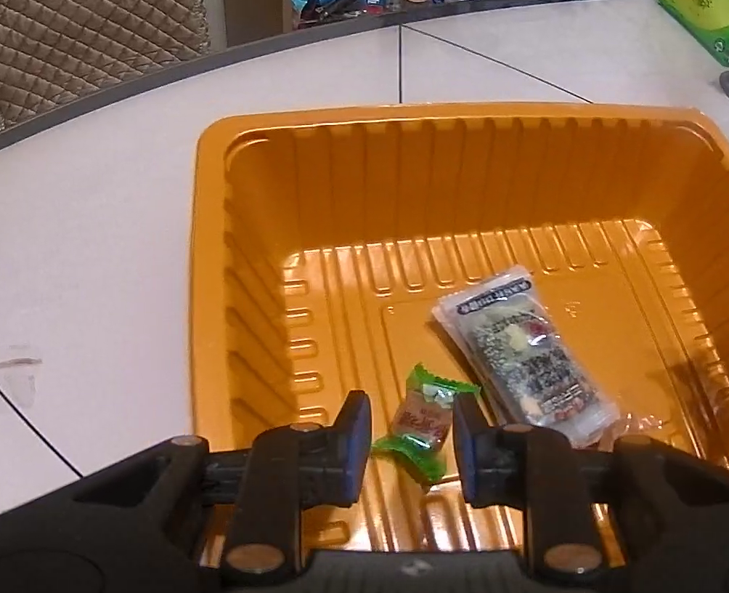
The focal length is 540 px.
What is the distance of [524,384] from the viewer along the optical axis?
210 mm

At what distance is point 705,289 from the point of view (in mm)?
257

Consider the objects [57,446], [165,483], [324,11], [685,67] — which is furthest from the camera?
[324,11]

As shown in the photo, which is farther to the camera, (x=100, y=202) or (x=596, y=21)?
(x=596, y=21)

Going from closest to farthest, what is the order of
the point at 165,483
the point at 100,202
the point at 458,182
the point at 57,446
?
the point at 165,483 < the point at 57,446 < the point at 458,182 < the point at 100,202

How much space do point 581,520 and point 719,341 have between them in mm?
239

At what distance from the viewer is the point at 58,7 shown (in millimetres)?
705

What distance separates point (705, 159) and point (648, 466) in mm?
246

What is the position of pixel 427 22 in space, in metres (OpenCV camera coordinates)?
(0.049, -0.227, 0.408)

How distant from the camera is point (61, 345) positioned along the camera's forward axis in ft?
0.78

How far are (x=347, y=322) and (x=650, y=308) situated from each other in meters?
0.16

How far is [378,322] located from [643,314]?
0.462ft

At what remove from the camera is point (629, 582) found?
5.2 cm

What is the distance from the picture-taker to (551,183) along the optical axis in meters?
0.27

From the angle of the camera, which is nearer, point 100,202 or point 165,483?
point 165,483

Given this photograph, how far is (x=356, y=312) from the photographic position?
25.4 centimetres

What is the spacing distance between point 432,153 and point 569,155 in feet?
0.24

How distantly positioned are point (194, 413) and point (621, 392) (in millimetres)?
191

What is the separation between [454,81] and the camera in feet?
1.19

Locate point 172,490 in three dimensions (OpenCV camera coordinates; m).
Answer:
(-0.032, 0.032, 0.081)

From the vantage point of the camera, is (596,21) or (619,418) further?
(596,21)

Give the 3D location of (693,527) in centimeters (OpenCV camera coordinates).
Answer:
(4.4, 3.2, 5.9)

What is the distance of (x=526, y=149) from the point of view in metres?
0.25
